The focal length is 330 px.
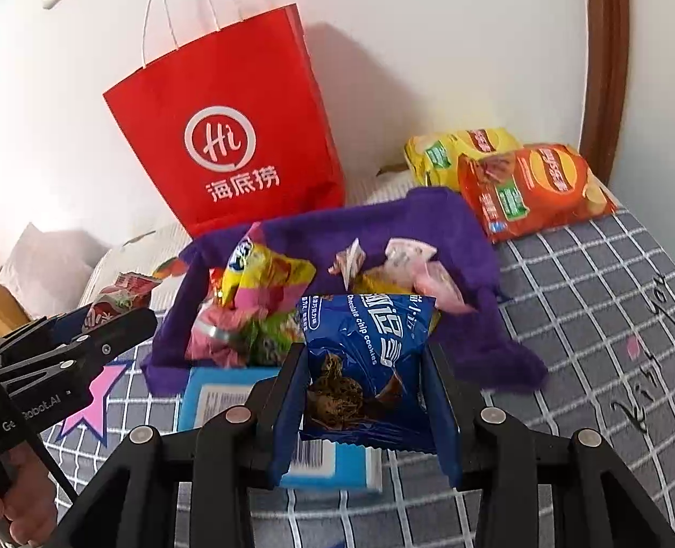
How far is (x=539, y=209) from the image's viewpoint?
310 mm

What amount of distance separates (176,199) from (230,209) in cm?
7.6

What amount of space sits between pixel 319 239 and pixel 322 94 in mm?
210

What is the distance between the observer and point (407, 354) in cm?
10.9

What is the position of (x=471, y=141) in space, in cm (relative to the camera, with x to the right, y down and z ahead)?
(17.7, -17.7, 38.9)

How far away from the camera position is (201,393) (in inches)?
9.37

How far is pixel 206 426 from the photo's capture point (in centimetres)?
7.2

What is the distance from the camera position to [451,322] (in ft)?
0.94

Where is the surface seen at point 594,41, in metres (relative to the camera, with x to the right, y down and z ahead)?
(0.409, -0.383, 0.311)

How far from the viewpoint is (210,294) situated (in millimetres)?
319

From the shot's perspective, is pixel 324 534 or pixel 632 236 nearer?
pixel 324 534

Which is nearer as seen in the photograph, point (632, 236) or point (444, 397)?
point (444, 397)

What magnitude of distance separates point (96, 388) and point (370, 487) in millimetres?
383

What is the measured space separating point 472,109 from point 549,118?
0.523 feet

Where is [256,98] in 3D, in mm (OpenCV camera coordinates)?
(-86, -178, 298)

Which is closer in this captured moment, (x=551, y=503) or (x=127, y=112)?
(x=551, y=503)

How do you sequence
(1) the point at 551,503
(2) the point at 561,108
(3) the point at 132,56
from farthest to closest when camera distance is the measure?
(2) the point at 561,108 → (3) the point at 132,56 → (1) the point at 551,503

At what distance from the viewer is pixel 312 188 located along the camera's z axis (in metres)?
0.39

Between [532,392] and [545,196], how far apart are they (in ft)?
0.71

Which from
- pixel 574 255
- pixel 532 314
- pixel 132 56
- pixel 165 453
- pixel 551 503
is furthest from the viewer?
pixel 132 56

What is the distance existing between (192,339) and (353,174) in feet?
1.11

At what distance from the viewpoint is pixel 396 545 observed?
0.18 metres

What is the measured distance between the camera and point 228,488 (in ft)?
0.18
